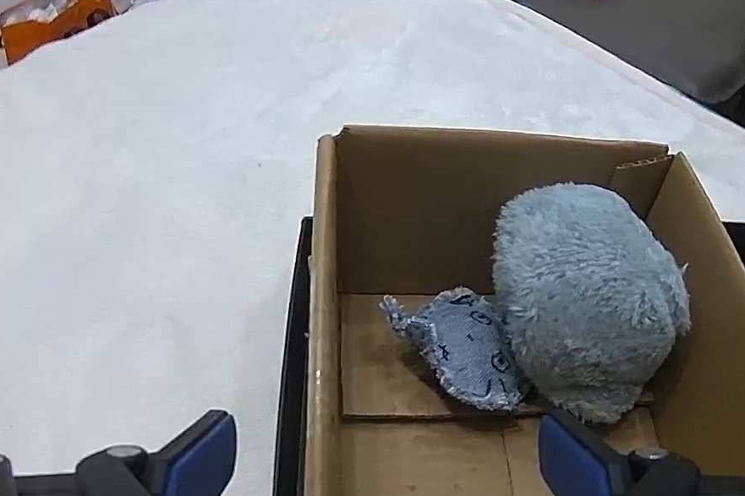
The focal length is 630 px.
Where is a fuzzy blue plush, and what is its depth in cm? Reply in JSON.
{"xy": [592, 297], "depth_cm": 21.5}
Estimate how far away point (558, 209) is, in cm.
22.8
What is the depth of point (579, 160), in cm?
25.3
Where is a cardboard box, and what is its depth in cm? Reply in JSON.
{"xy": [423, 491], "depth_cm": 24.2}
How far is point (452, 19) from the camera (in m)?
0.533
